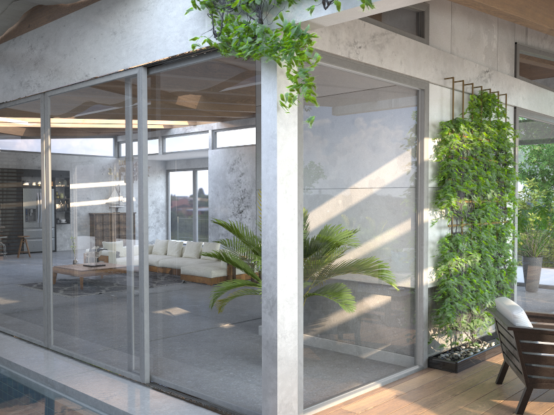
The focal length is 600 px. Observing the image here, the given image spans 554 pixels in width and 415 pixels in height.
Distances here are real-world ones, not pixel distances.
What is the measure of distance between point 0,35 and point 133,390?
181 inches

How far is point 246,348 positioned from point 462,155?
2.81m

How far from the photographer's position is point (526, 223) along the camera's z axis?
726 cm

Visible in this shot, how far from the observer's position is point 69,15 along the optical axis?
596 centimetres

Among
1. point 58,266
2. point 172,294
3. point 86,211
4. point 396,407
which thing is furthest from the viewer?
point 58,266

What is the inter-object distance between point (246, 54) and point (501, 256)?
12.9ft

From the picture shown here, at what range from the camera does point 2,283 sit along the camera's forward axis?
23.8 ft

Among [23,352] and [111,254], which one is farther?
[23,352]

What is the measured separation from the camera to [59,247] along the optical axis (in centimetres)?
621

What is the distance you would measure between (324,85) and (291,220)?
3.56 ft

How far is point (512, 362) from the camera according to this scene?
4.68 m

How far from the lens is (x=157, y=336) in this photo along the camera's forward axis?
203 inches

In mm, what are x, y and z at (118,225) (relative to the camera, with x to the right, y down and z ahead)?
(-1429, 167, 5417)

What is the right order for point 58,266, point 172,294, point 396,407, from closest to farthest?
point 396,407, point 172,294, point 58,266

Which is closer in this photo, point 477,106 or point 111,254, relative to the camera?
point 111,254

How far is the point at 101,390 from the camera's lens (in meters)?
5.01

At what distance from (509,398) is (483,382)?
1.38 feet

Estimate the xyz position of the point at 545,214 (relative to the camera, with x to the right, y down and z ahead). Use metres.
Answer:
(3.53, 0.09, 7.72)

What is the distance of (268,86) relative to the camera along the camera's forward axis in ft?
13.3

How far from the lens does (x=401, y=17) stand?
519 centimetres

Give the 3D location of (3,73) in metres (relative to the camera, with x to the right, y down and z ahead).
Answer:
(-3.20, -1.57, 7.09)

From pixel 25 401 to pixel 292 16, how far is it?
3.72 meters
